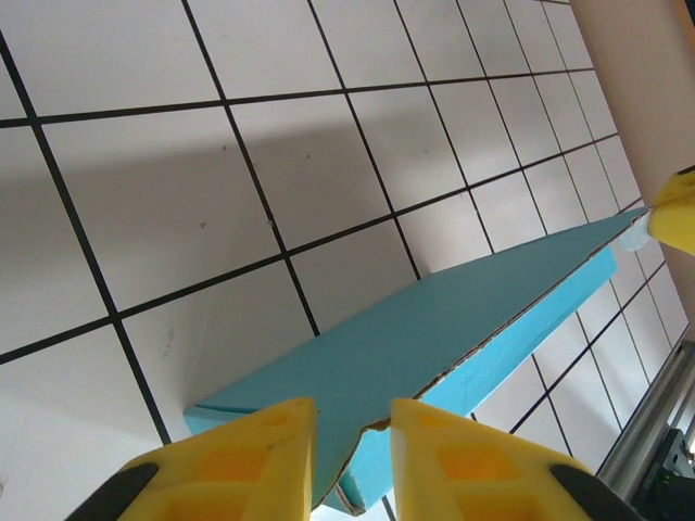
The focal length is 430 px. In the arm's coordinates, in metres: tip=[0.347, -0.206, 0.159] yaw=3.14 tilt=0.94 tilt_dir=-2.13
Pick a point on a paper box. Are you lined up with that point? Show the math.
Paper box: at (445, 339)
Where the gripper would land if lowered vertically: (171, 404)
Gap right in the picture ≈ 0.060 m
Gap up in the picture ≈ 0.024 m
Picture right, in the arm's axes = (cos(yaw), sin(yaw)) = (cos(3.14), sin(3.14)) = (-1.000, 0.002)
Picture up, in the arm's axes = (-sin(yaw), cos(yaw)) = (-0.002, -1.000)
Move = gap right × picture right + gap up × picture up = 0.060 × (-1.000, 0.002) + 0.024 × (-0.002, -1.000) = (-0.060, -0.024) m
Target = tip + move = (0.347, -0.206) + (-0.060, -0.024) = (0.287, -0.230) m
Length of the move = √((-0.060)² + (-0.024)²) = 0.065 m
Lined up (within 0.02 m)? 0.065 ≥ 0.02, so no
